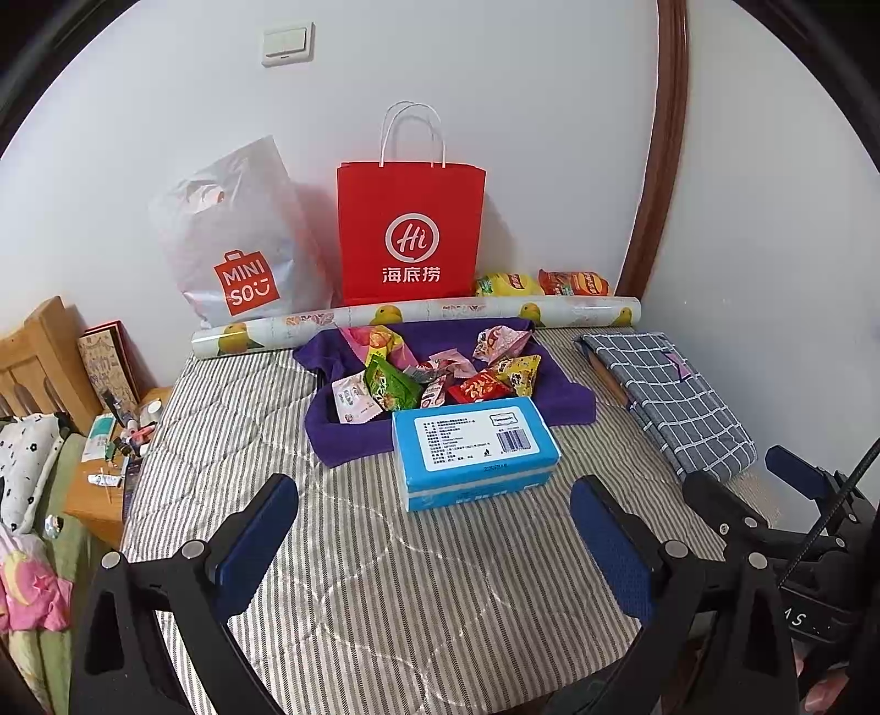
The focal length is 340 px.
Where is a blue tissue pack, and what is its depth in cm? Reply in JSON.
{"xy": [454, 452], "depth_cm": 31.2}
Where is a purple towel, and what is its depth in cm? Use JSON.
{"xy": [560, 400], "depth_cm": 41.4}
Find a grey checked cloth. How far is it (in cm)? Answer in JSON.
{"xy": [694, 430], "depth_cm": 40.1}
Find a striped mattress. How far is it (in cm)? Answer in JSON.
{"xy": [481, 606], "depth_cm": 25.0}
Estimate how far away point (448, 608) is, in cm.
24.8
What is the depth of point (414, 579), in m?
0.268
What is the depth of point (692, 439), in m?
0.383
